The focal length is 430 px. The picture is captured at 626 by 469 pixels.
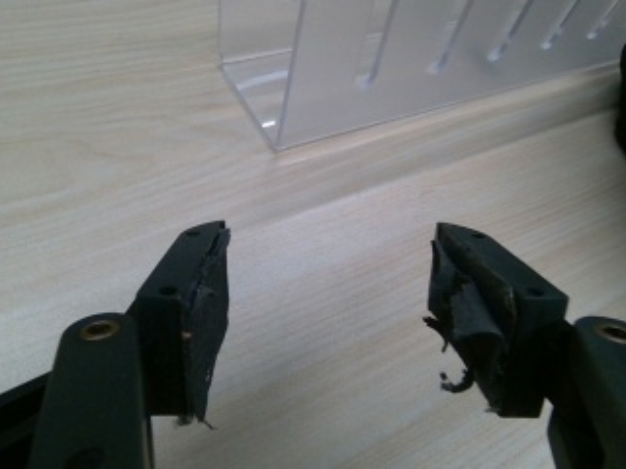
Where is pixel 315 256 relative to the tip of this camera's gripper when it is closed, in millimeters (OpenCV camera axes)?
(-4, 1, 49)

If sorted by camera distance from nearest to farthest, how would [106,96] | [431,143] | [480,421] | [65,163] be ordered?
[480,421], [65,163], [106,96], [431,143]

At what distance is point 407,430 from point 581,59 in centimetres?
24.2

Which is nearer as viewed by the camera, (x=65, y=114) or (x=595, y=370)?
(x=595, y=370)

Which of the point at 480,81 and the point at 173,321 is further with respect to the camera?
the point at 480,81

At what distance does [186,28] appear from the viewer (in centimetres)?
22.5

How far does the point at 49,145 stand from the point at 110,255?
59 mm

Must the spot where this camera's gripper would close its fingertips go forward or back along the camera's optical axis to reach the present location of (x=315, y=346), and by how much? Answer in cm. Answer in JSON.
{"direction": "forward", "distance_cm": 2.9}

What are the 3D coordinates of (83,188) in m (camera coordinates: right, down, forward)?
(-0.088, -0.018, 0.158)

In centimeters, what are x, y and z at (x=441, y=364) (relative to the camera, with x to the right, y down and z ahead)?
(4.4, 4.5, 14.8)

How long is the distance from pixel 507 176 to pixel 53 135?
204 mm

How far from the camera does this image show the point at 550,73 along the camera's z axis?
0.824 ft

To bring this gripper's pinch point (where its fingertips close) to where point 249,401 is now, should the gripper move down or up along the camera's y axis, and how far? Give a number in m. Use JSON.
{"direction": "down", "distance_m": 0.044}

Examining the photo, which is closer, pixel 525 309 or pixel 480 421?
pixel 525 309

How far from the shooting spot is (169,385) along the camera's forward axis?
2.85 inches

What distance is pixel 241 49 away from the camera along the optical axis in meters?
0.21

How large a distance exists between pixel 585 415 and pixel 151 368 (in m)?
0.07

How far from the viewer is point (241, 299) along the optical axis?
14.7cm

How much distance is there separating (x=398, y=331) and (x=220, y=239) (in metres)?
0.08

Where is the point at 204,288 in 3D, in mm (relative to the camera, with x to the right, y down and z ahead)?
(-20, 10, 79)

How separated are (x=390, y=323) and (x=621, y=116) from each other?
19.7cm

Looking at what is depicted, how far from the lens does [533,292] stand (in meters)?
0.07

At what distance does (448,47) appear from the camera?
0.18 m

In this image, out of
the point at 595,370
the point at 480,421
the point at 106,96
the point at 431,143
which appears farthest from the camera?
the point at 431,143

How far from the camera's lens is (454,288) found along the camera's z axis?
9.5cm

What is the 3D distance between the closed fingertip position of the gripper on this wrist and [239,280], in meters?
0.05

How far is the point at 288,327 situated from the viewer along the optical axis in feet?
0.47
